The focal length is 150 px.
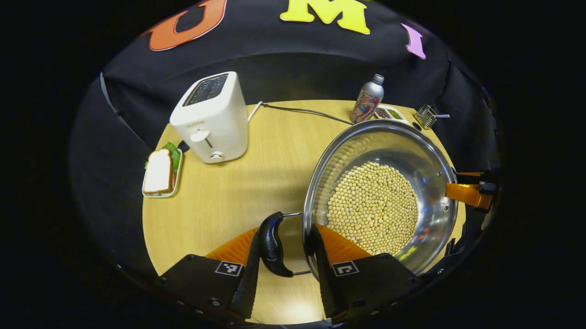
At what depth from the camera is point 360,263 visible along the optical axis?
0.203ft

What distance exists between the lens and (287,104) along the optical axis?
0.427 metres

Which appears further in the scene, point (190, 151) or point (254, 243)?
point (190, 151)

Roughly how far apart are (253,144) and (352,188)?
25.0cm

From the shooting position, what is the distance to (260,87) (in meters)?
0.419

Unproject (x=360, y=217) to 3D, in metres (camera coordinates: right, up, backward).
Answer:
(0.098, -0.081, -0.179)

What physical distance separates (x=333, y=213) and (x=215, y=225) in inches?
8.62

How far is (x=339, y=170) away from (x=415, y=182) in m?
0.158

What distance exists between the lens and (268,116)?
0.396 metres

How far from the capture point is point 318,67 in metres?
0.389

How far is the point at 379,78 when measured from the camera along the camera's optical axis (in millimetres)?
243

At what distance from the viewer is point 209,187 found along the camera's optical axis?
27.6cm

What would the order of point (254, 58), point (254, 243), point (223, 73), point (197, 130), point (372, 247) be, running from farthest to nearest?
1. point (254, 58)
2. point (223, 73)
3. point (197, 130)
4. point (372, 247)
5. point (254, 243)

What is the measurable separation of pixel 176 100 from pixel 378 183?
632mm

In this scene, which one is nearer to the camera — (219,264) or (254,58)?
(219,264)

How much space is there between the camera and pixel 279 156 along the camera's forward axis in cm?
32.7

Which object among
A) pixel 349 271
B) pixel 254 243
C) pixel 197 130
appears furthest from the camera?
pixel 197 130

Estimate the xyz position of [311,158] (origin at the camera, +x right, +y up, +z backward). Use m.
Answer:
(0.045, 0.021, -0.326)

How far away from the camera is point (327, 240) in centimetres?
10.5

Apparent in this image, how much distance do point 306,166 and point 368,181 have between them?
0.144m

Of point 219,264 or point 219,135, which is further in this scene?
point 219,135

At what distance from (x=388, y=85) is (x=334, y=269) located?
74.1 centimetres

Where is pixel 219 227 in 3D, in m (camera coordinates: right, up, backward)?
(-0.137, -0.131, -0.235)
